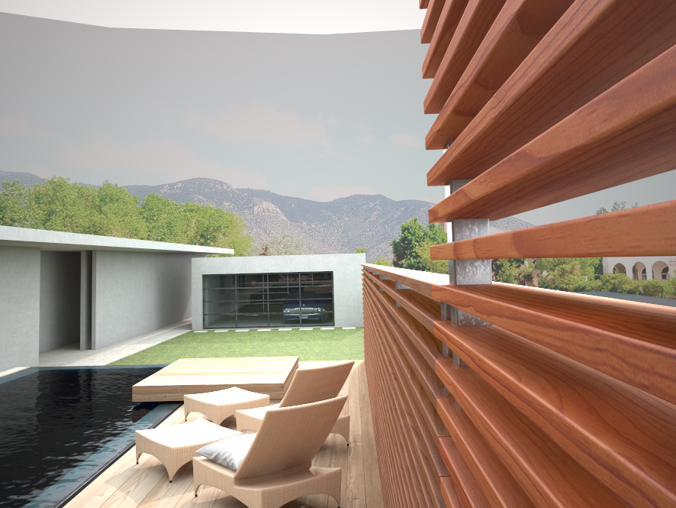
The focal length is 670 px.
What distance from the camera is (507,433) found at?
906mm

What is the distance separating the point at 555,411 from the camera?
0.64 m

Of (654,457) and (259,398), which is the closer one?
(654,457)

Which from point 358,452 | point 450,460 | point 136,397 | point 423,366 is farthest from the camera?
point 136,397

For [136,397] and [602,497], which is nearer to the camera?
[602,497]

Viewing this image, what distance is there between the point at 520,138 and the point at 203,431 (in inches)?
232

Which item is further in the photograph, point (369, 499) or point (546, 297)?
point (369, 499)

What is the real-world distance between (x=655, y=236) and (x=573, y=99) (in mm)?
365

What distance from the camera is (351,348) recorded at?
63.3 feet

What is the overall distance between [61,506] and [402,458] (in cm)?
359

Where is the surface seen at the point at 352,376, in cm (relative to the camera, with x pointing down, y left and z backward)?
(190, -22, -1076)

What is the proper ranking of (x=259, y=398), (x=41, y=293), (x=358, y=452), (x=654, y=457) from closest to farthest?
(x=654, y=457), (x=358, y=452), (x=259, y=398), (x=41, y=293)

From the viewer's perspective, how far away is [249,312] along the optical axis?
26.5 meters

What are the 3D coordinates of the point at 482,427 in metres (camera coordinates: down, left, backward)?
(0.25, -0.21, -1.01)

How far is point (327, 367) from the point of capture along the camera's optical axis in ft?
21.3

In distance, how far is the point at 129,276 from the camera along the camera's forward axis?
23.5 metres

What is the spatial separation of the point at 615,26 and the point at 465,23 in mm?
530

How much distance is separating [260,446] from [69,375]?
797 cm

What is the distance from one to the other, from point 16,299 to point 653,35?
1690 centimetres

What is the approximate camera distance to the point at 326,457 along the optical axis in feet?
21.1

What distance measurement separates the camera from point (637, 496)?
1.53ft

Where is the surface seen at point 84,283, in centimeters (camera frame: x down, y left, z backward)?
(90, 770, -2044)

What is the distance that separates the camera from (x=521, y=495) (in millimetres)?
930
